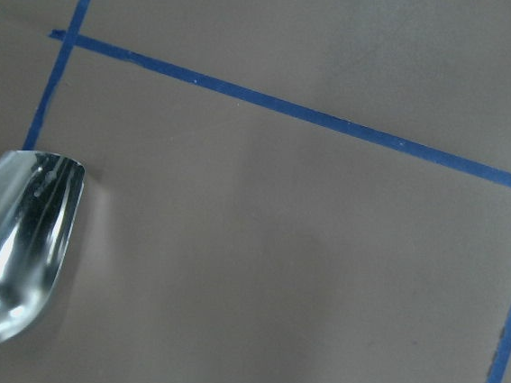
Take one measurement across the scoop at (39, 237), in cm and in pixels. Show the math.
Actual span ~ 12.6 cm
Edges: (39, 151), (39, 314)
Span in pixels = 314 - 151 = 163 px
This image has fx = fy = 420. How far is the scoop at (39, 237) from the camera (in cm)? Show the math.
Distance from the camera = focal length * actual span / span in pixels = 420 * 12.6 / 163 = 32.5 cm
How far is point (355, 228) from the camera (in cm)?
31.9
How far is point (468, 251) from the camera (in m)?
0.312
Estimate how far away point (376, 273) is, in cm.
31.6
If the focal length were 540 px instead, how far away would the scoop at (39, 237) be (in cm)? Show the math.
Distance from the camera = focal length * actual span / span in pixels = 540 * 12.6 / 163 = 41.7 cm
